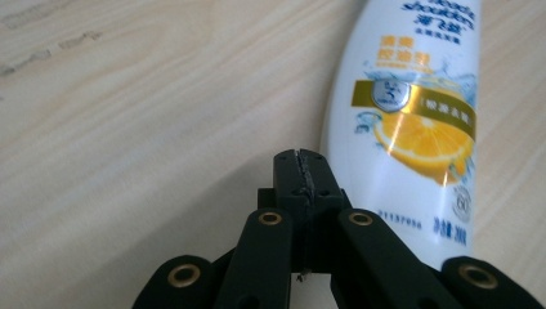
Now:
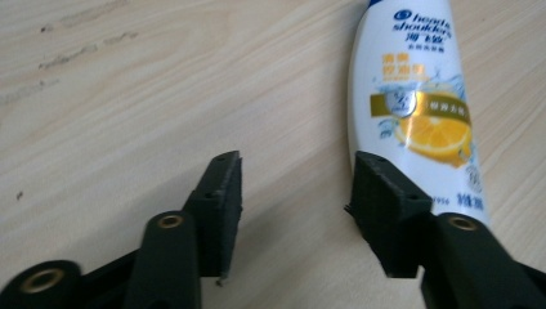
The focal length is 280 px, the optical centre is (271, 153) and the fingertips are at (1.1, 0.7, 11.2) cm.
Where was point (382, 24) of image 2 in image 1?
[390, 1]
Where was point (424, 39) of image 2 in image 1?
[438, 25]
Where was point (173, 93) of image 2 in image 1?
[148, 106]
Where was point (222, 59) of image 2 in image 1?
[206, 61]
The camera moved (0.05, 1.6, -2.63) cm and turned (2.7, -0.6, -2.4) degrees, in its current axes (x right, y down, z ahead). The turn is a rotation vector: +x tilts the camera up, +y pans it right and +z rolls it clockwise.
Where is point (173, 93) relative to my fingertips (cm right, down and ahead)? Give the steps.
Match in image 1: (148, 106)
Lens distortion: small
Corrected for the turn = (148, 106) rotated by (-2.7, 0.6, 2.4) degrees = (154, 115)
Disparity in y = 115 - 93 = 22 px
Pixels from centre = 115 - 153 = -38 px
Depth = (focal length · move down - pixels from centre · move ahead) / disparity = (280 · 1.6 - (-38) · (-2.63)) / 22 = (448 - 99.94) / 22 = 348.06 / 22 = 15.8 cm
Right of the camera = (x - centre x) · depth / focal length = (173 - 271) · 15.8 / 280 = -5.5 cm
Down from the camera = (y - centre y) · depth / focal length = (93 - 153) · 15.8 / 280 = -3.4 cm
From the fingertips = (right, down, depth) - fingertips = (-5.5, -3.4, 15.8) - (1.1, 0.7, 11.2) = (-6.6, -4.1, 4.6) cm
Would the fingertips close on that exact spot? no
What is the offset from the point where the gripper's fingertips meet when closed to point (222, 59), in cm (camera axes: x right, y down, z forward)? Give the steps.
Match in image 1: (206, 61)
Lens distortion: small
Corrected for the turn = (206, 61) rotated by (-2.7, 0.6, 2.4) degrees = (214, 73)
Disparity in y = 73 - 59 = 14 px
Pixels from centre = 73 - 153 = -80 px
Depth = (focal length · move down - pixels from centre · move ahead) / disparity = (280 · 1.6 - (-80) · (-2.63)) / 14 = (448 - 210.4) / 14 = 237.6 / 14 = 17.0 cm
Right of the camera = (x - centre x) · depth / focal length = (222 - 271) · 17.0 / 280 = -3.0 cm
Down from the camera = (y - centre y) · depth / focal length = (59 - 153) · 17.0 / 280 = -5.7 cm
From the fingertips = (right, down, depth) - fingertips = (-3.0, -5.7, 17.0) - (1.1, 0.7, 11.2) = (-4.1, -6.4, 5.8) cm
Would the fingertips close on that exact spot? no
